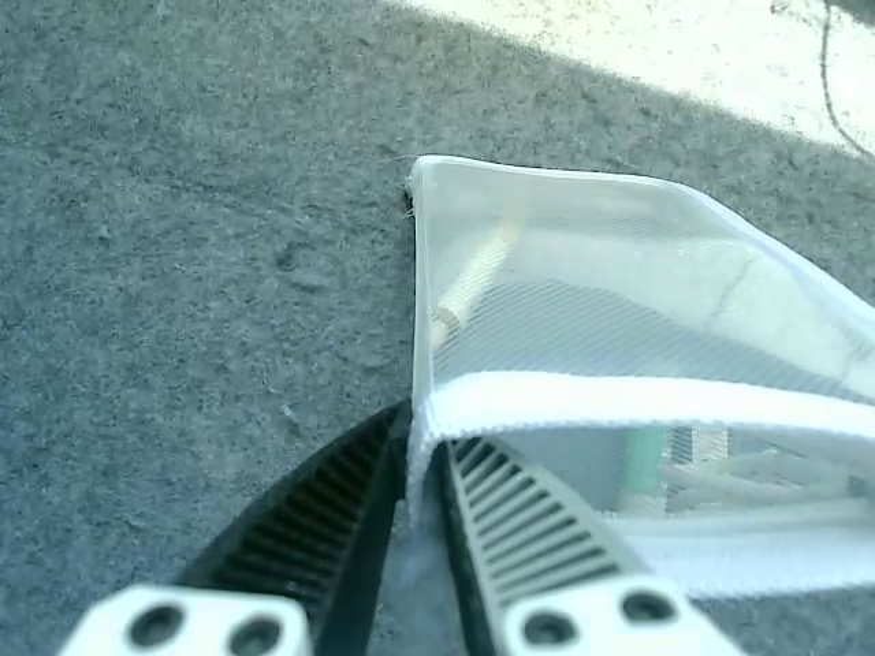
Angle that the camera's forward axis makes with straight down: 7°
